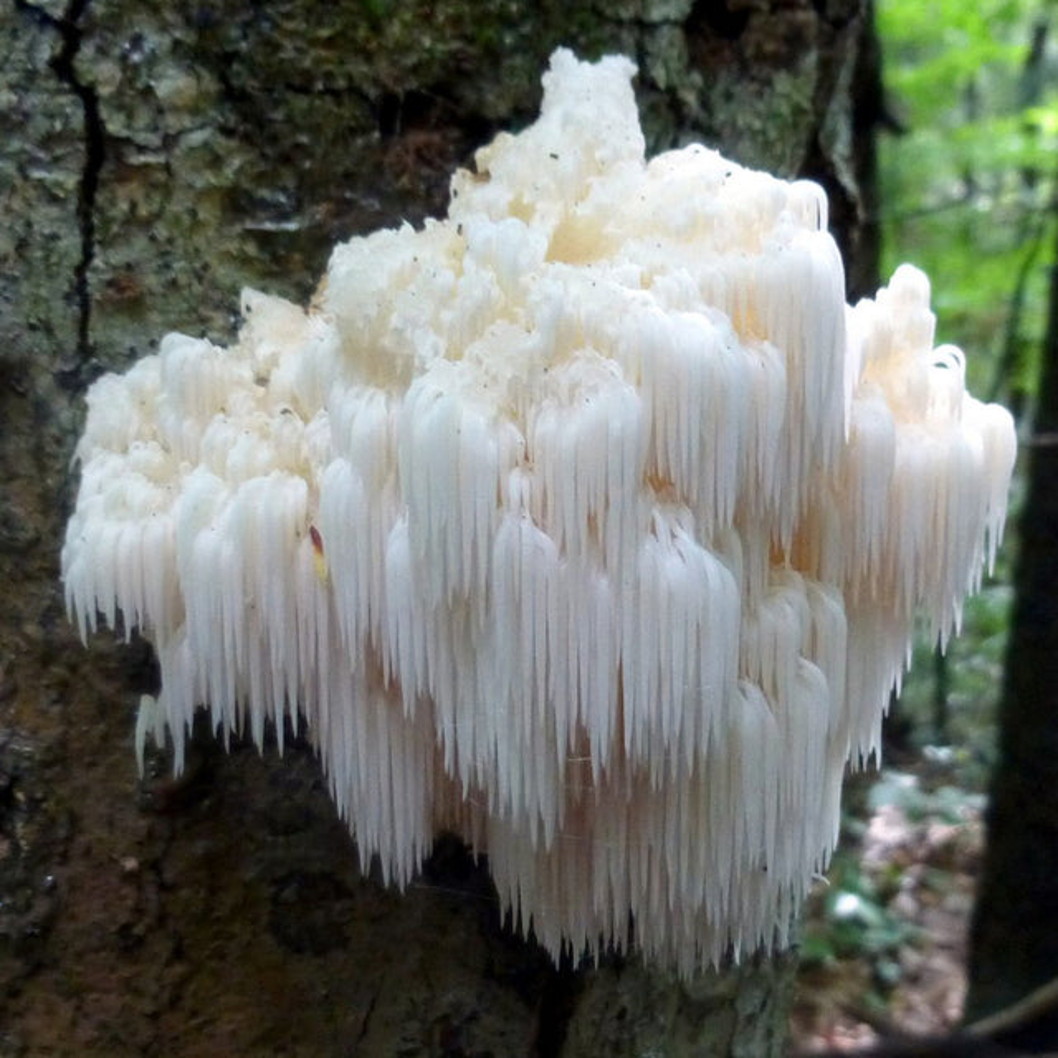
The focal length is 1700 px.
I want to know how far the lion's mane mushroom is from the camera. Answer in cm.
39.6 cm

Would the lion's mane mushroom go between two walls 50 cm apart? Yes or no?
Yes

